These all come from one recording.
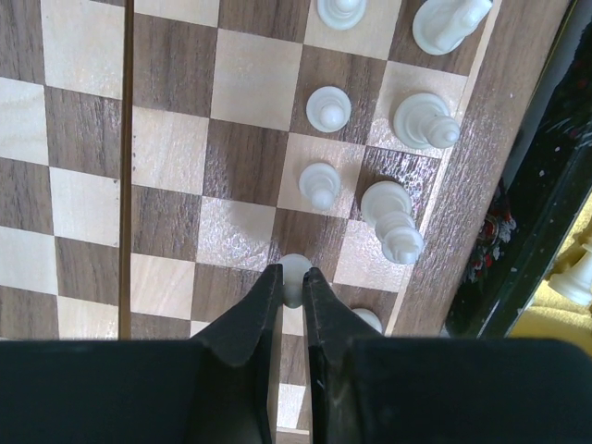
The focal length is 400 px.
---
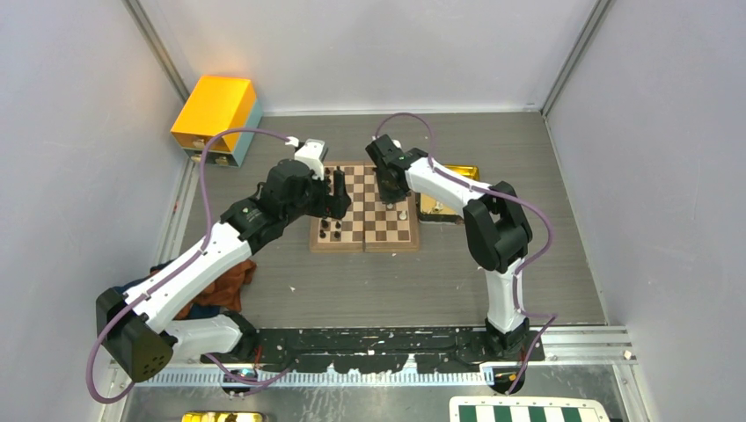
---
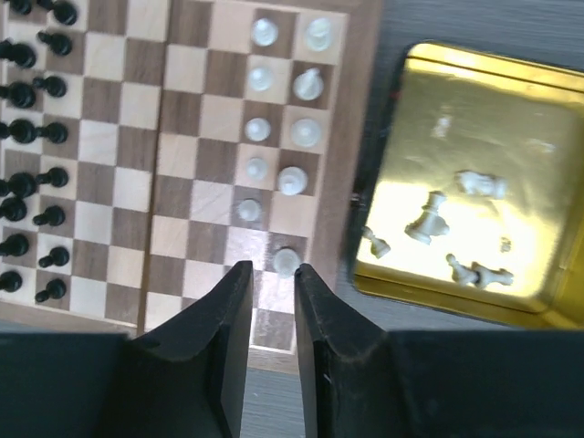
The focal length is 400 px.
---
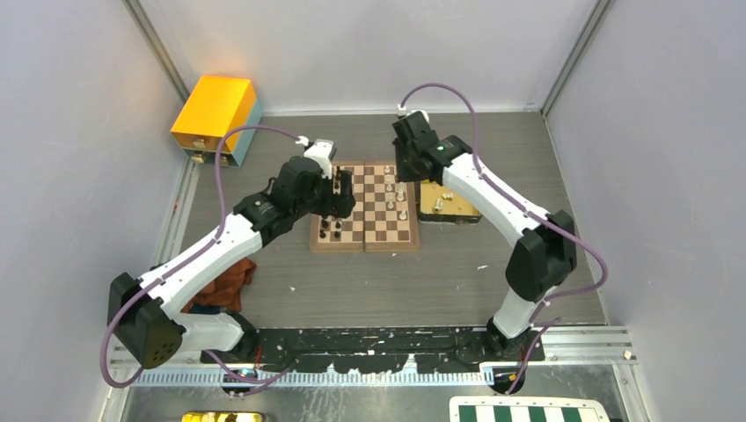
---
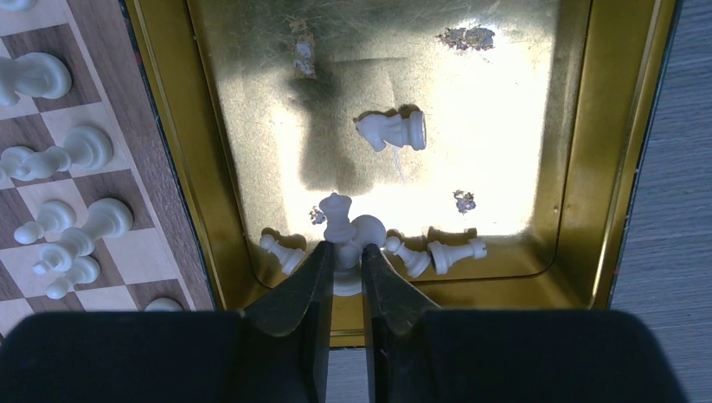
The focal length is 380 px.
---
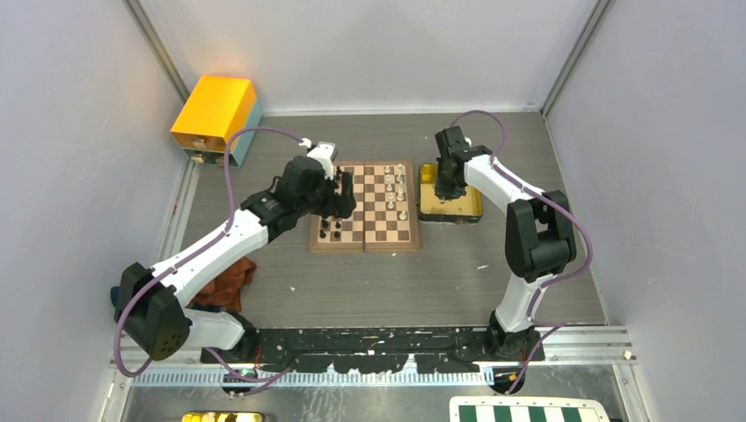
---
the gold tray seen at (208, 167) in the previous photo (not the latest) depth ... 0.166 metres
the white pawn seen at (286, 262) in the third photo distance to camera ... 0.290 metres
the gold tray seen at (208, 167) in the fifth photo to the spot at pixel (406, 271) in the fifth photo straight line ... 0.112 metres
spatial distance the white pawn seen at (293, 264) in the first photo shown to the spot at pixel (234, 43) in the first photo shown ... 0.080 metres
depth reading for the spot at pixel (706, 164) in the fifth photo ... 0.183 metres
